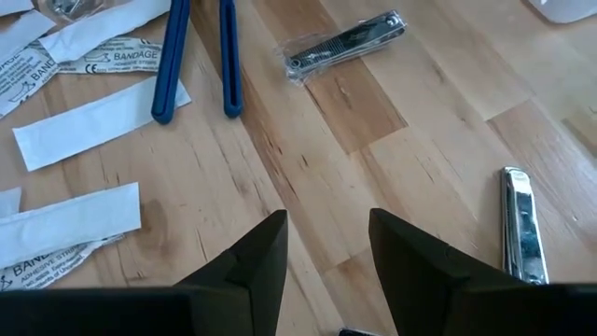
In this image, the depth of the nail clipper at (520, 224) is roughly fifteen centimetres.
Looking through the camera, pixel (434, 50) is about twenty centimetres away.
Pixel (149, 206) appears at a camera distance of sixteen centimetres.
Taking depth into account, pixel (149, 206) and the nail clipper at (520, 224) are nineteen centimetres apart.
Comparing pixel (477, 42) and pixel (126, 245), the smaller distance from the camera belongs to pixel (126, 245).
The z-distance from the camera to pixel (437, 125) is eighteen centimetres.
A string stretched from pixel (477, 42) to pixel (434, 50) would measure three centimetres.
The estimated distance from pixel (437, 125) to pixel (216, 114) is thirteen centimetres.
